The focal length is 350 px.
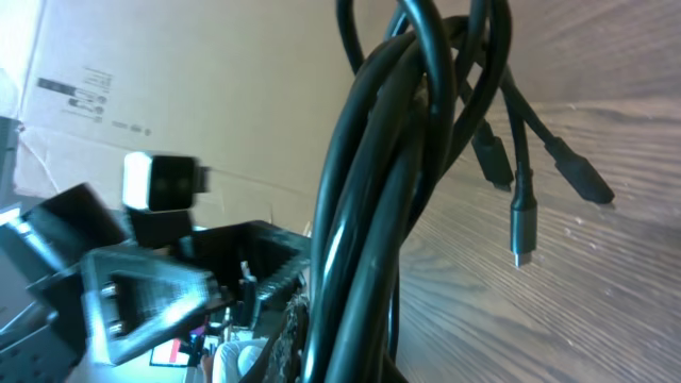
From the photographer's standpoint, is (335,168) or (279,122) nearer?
(335,168)

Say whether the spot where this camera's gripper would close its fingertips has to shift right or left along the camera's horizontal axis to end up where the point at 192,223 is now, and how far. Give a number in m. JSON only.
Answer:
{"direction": "left", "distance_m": 0.114}

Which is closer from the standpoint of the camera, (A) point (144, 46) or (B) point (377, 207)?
(B) point (377, 207)

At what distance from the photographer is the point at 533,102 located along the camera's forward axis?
29.8 cm

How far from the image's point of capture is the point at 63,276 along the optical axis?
10.45 inches

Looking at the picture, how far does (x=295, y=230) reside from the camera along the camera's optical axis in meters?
0.925

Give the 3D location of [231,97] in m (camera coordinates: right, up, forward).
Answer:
(-0.257, 0.223, 0.834)

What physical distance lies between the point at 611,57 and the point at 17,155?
102.5cm

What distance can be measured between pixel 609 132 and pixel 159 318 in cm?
30.3

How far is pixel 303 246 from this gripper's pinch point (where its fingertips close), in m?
0.171

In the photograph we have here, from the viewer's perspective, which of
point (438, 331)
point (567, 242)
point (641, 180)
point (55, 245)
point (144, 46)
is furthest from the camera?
point (144, 46)

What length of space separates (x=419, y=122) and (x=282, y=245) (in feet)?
0.716

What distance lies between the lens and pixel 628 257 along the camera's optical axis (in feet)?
0.667

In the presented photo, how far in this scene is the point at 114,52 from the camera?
76.0cm

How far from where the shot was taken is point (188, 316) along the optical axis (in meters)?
0.176

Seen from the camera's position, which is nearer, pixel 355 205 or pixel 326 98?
pixel 355 205

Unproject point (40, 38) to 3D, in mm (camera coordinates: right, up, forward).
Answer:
(-627, 318, 723)

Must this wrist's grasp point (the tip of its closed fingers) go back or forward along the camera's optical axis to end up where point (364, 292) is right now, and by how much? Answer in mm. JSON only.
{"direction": "back", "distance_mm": 35}

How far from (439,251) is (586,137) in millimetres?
182

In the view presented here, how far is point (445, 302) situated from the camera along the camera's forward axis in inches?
13.75

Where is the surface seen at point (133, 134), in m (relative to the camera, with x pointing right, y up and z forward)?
(-0.473, 0.128, 0.795)

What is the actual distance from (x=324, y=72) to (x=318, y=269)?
872 millimetres

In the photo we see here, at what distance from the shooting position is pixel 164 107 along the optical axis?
2.631ft

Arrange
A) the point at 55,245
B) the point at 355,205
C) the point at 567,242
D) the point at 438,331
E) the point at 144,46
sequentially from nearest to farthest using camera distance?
1. the point at 355,205
2. the point at 567,242
3. the point at 55,245
4. the point at 438,331
5. the point at 144,46

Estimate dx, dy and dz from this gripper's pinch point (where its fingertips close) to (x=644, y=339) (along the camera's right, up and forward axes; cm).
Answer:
(16.8, -4.7, 9.3)

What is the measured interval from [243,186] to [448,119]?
840 mm

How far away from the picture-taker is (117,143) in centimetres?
79.0
